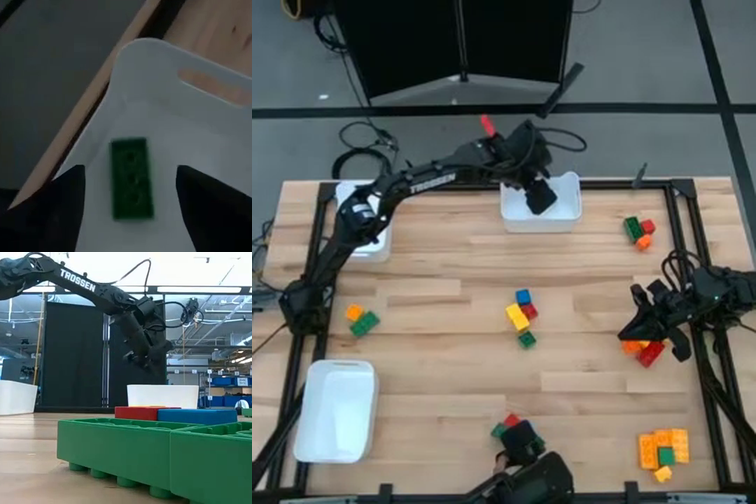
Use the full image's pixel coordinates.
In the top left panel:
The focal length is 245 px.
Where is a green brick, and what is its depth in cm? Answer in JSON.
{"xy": [130, 178], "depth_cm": 18.6}
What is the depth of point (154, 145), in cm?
21.7
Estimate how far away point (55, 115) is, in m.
1.163
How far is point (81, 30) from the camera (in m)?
1.307
